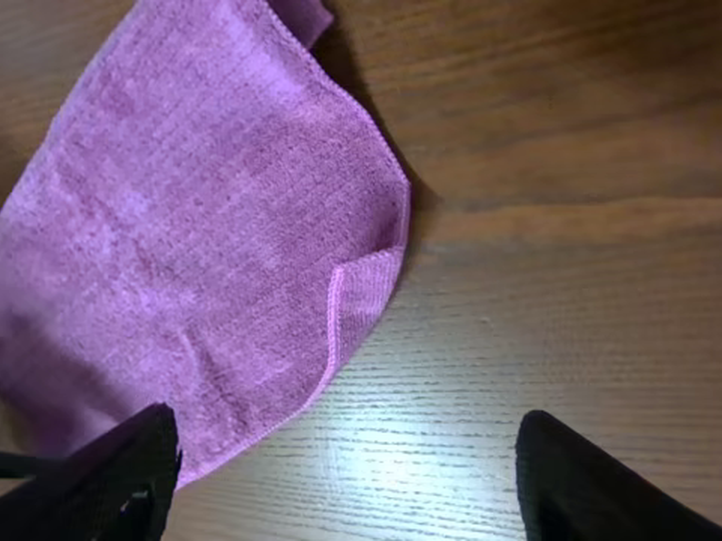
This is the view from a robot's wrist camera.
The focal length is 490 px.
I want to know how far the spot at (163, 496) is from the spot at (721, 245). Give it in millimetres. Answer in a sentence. Measured in 3D, the distance from the spot at (163, 496) to the spot at (721, 245) is 205 mm.
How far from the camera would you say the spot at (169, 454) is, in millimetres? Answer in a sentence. The spot at (169, 454) appears at a camera distance of 92 mm.
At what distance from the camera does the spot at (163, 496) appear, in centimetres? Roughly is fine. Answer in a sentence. The spot at (163, 496) lies at roughly 9 cm from the camera.
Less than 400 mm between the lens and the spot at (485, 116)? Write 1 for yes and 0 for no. 1
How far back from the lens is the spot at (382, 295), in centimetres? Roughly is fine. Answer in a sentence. Seen from the camera, the spot at (382, 295) lies at a depth of 22 cm.
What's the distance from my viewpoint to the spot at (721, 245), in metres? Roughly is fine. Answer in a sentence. The camera sees the spot at (721, 245) at a depth of 0.19 m.
